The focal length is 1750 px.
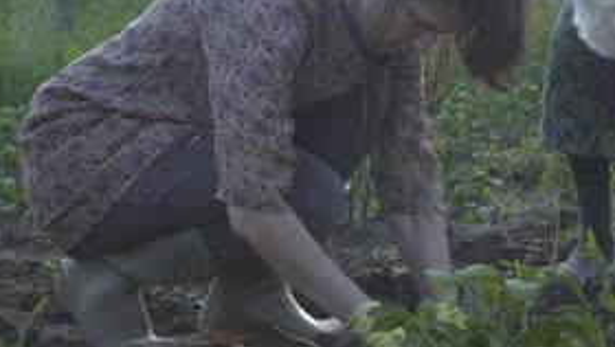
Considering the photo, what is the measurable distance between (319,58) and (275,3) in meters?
0.22

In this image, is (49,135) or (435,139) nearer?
(49,135)

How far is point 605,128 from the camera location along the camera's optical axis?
419 centimetres

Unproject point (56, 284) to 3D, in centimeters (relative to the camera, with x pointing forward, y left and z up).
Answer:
(393, 56, -24)

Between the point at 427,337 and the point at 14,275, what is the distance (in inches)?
81.6

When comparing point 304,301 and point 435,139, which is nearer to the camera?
point 304,301

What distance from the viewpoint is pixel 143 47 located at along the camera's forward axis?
3737 millimetres

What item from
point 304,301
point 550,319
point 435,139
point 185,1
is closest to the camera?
point 550,319

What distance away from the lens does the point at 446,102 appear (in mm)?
6907

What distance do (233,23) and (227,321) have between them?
0.83m

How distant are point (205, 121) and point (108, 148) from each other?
22cm

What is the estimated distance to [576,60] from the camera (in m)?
4.20

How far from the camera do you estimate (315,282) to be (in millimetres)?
3309

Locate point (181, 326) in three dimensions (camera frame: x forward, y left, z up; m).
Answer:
(4.23, 0.30, -0.36)

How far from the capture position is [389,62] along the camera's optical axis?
371 cm

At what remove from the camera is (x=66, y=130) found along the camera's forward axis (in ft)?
12.4

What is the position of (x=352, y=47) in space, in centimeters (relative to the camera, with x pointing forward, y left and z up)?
(357, -9, 26)

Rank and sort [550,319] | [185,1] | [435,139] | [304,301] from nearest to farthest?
[550,319] → [185,1] → [304,301] → [435,139]

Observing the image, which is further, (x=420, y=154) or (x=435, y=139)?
(x=435, y=139)

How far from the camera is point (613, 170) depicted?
559 centimetres

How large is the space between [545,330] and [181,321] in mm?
1480

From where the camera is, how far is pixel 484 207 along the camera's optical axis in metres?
5.28

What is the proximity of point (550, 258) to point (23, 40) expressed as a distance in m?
4.16
